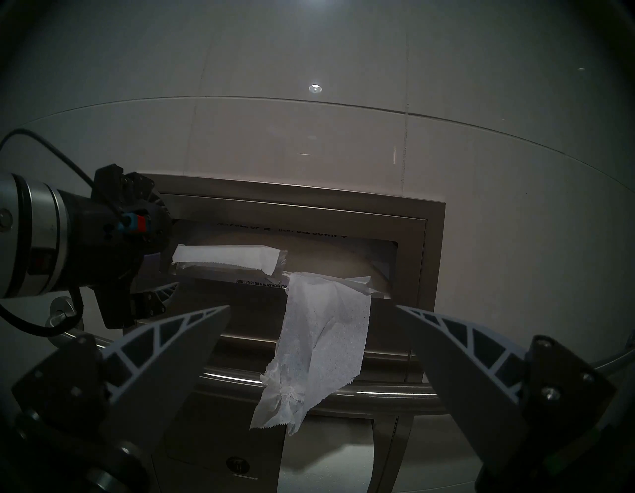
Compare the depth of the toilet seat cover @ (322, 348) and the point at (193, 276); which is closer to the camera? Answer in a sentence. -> Looking at the toilet seat cover @ (322, 348) and the point at (193, 276), the camera sits closer to the toilet seat cover @ (322, 348).
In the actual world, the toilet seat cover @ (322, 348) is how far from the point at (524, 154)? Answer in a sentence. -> The toilet seat cover @ (322, 348) and the point at (524, 154) sit about 400 millimeters from each other.
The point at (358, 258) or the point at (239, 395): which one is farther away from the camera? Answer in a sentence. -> Of the point at (358, 258) and the point at (239, 395), the more remote from the camera is the point at (358, 258).
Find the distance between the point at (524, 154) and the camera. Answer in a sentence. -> Measured from the camera, the point at (524, 154) is 311 millimeters away.
